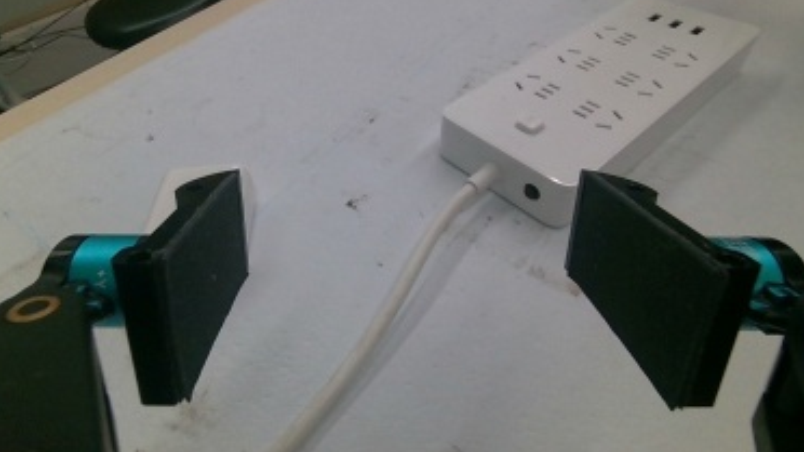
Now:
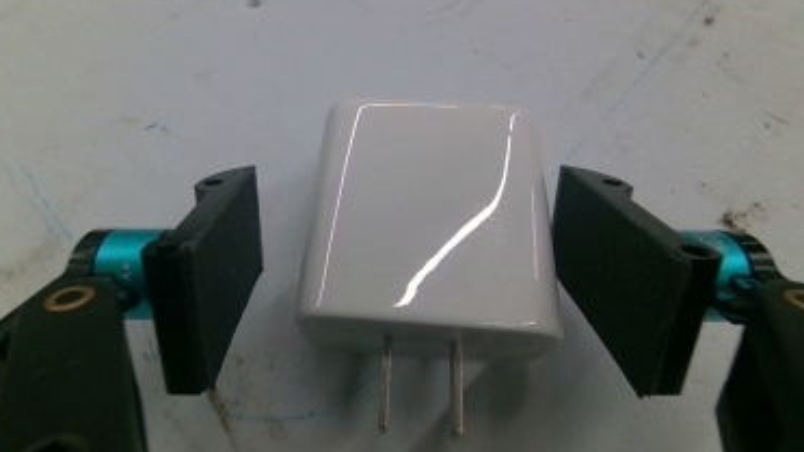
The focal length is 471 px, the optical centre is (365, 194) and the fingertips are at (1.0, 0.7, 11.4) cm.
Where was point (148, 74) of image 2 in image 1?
[93, 177]
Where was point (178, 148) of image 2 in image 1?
[108, 208]
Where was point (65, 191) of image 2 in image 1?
[49, 232]
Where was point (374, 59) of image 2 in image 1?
[205, 158]
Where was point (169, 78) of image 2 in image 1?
[103, 178]
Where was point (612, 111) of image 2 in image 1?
[313, 166]
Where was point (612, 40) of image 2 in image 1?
[323, 134]
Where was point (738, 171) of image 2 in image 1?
[361, 183]
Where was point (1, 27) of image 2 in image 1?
[16, 165]
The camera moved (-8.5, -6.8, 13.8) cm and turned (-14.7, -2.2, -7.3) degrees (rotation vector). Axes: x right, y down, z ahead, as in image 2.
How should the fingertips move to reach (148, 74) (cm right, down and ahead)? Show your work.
In image 1: (93, 177)
Lens distortion: small
With the camera's turn undone = (93, 177) rotated by (14.7, 2.2, 7.3) degrees = (115, 19)
Shift in y = 19 - 74 = -55 px
Pixels from centre = 19 - 194 = -175 px
Depth = (focal length * move down - pixels from centre * move ahead) / shift = (471 * (-6.8) - (-175) * 13.8) / (-55) = (-3202.8 - (-2415)) / (-55) = -787.8 / (-55) = 14.3 cm
Right of the camera = (x - centre x) * depth / focal length = (148 - 365) * 14.3 / 471 = -6.6 cm
Down from the camera = (y - centre y) * depth / focal length = (74 - 194) * 14.3 / 471 = -3.6 cm
Offset = (right, down, depth) - fingertips = (-6.6, -3.6, 14.3) - (1.0, 0.7, 11.4) = (-7.6, -4.3, 2.9) cm
If I closed now, would that point be between the fingertips? no
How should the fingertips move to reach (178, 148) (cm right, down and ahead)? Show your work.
In image 1: (108, 208)
Lens distortion: small
With the camera's turn undone = (108, 208) rotated by (14.7, 2.2, 7.3) degrees = (131, 54)
Shift in y = 54 - 148 = -94 px
Pixels from centre = 54 - 194 = -140 px
Depth = (focal length * move down - pixels from centre * move ahead) / shift = (471 * (-6.8) - (-140) * 13.8) / (-94) = (-3202.8 - (-1932)) / (-94) = -1270.8 / (-94) = 13.5 cm
Right of the camera = (x - centre x) * depth / focal length = (178 - 365) * 13.5 / 471 = -5.4 cm
Down from the camera = (y - centre y) * depth / focal length = (148 - 194) * 13.5 / 471 = -1.3 cm
Offset = (right, down, depth) - fingertips = (-5.4, -1.3, 13.5) - (1.0, 0.7, 11.4) = (-6.4, -2.0, 2.1) cm
If I closed now, would that point be between the fingertips? no
